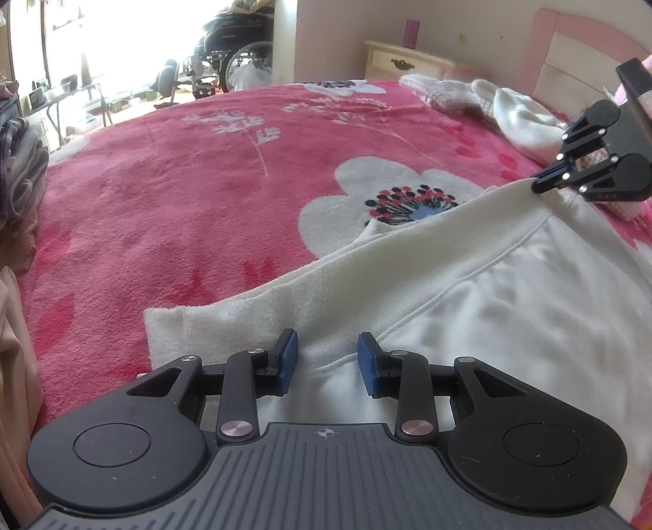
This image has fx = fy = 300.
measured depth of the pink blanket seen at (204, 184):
28.4 cm
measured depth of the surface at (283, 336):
13.0 cm
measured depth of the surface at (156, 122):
39.4 cm
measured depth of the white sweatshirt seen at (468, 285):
18.7 cm
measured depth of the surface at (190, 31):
193.7 cm
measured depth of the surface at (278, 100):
46.6 cm
